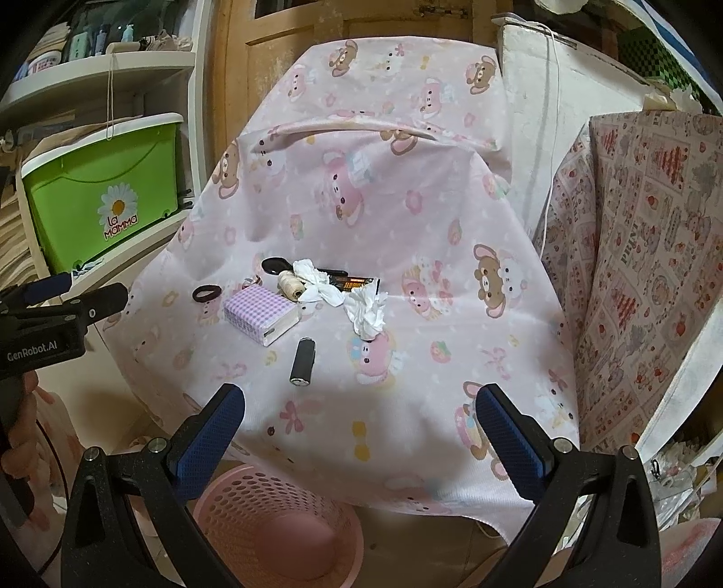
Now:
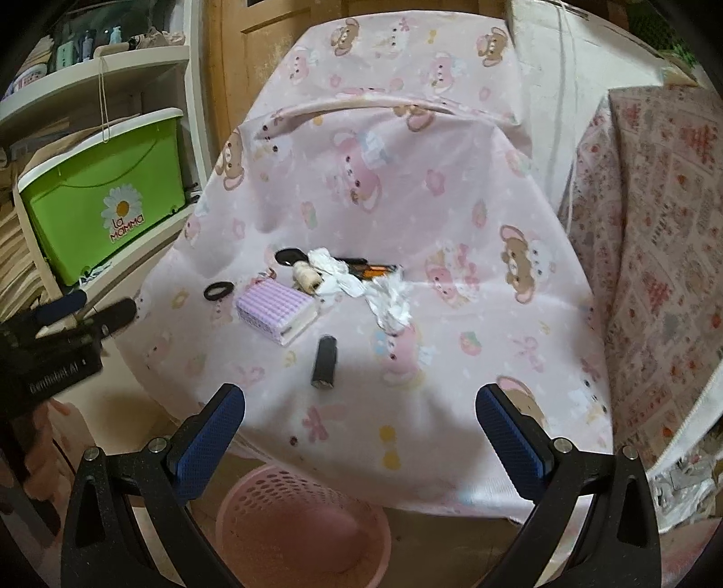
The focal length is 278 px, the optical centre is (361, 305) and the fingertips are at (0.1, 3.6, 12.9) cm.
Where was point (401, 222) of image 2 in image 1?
[381, 237]
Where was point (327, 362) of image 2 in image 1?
[305, 362]
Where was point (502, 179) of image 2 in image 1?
[478, 201]
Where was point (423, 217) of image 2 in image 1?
[402, 234]
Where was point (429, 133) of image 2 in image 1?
[412, 156]
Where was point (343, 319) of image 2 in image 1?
[322, 325]
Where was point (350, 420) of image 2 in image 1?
[325, 414]
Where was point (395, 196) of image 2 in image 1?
[376, 213]
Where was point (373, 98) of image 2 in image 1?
[363, 121]
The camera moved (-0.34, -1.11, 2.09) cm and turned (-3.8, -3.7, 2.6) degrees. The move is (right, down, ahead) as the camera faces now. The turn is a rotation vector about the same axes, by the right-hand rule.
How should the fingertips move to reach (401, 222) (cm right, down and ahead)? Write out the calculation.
Same point in image 1: (381, 237)
Lens distortion: small
Without the rotation = (381, 237) rotated by (3.8, 3.7, -2.6) degrees = (396, 215)
Disparity in y = 215 - 222 = -7 px, too small to triangulate
Depth by eye ≈ 28.4 cm
Right of the camera ≈ 4.3 cm
Down from the camera ≈ -8.8 cm
Offset = (right, down, depth) - fingertips = (4.3, -8.8, 28.4) - (0.1, 3.6, 12.9) = (4.2, -12.4, 15.5) cm
Between the fingers? no
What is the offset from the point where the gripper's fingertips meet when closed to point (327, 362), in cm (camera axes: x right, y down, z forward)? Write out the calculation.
Same point in image 1: (305, 362)
Lens distortion: small
Without the rotation = (305, 362) rotated by (3.8, 3.7, -2.6) degrees = (326, 345)
Disparity in y = 345 - 362 = -17 px
Pixels from centre = 345 - 305 = 40 px
Depth = (focal length × move down - pixels from centre × move ahead) / disparity = (278 × (-1.11) - 40 × 2.09) / (-17) = (-308.58 - 83.6) / (-17) = -392.18 / (-17) = 23.1 cm
Right of the camera = (x - centre x) × depth / focal length = (327 - 361) × 23.1 / 278 = -2.8 cm
Down from the camera = (y - centre y) × depth / focal length = (362 - 305) × 23.1 / 278 = 4.7 cm
Offset = (right, down, depth) - fingertips = (-2.8, 4.7, 23.1) - (0.1, 3.6, 12.9) = (-2.9, 1.1, 10.2) cm
Between the fingers? no
